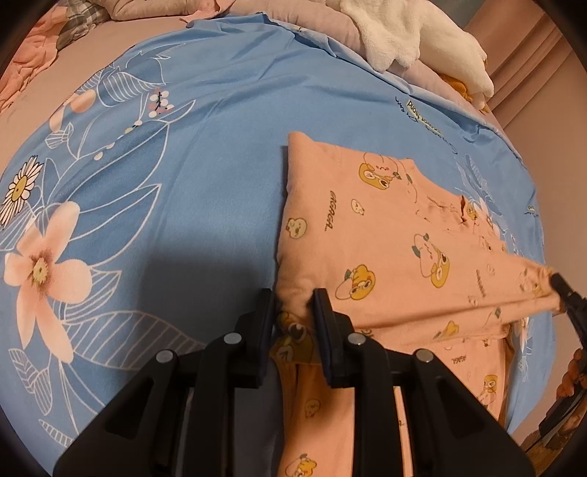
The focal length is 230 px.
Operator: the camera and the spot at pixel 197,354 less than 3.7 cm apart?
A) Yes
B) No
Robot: B)
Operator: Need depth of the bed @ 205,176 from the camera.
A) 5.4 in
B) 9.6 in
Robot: A)
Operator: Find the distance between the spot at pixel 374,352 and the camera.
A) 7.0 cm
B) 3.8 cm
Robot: A)
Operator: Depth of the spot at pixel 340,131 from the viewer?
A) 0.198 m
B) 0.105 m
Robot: A)
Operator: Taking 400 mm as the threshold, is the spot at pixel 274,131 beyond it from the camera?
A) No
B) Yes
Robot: A)
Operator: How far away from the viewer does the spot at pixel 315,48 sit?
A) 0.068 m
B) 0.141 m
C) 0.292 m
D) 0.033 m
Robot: C)
